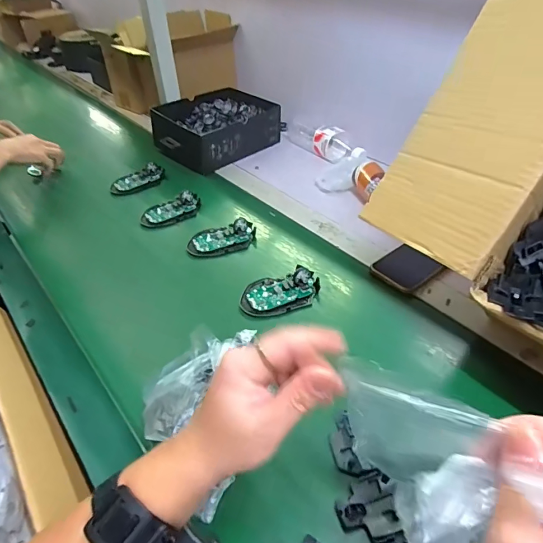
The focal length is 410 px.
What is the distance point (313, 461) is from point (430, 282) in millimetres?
314

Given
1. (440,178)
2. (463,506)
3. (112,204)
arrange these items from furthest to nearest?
(112,204)
(440,178)
(463,506)

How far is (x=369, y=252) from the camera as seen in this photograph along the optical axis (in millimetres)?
643

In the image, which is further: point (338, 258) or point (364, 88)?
point (364, 88)

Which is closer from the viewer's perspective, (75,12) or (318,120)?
(318,120)

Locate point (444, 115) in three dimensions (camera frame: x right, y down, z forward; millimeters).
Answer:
(196, -177, 468)

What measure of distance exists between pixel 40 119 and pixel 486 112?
188.2 centimetres

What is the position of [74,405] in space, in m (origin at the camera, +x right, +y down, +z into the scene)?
(-0.230, 0.155, 0.481)

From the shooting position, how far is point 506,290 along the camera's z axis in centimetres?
42.4

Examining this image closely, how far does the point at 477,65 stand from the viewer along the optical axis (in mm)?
452

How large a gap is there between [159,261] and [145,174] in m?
0.270

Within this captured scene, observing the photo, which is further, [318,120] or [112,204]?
[318,120]

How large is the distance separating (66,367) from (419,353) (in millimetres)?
449

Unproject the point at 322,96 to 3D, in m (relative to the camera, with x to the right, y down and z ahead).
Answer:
(0.112, -0.388, 0.913)

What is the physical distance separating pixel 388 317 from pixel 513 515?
0.356 metres

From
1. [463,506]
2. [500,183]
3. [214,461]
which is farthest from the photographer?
[500,183]

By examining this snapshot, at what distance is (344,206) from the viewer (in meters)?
0.751

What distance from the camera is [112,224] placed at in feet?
2.440

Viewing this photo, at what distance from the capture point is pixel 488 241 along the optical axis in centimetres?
40.0

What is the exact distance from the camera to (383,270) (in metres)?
0.614

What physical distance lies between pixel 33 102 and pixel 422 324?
1855 millimetres

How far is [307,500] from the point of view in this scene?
401mm

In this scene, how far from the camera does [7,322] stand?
0.559 metres
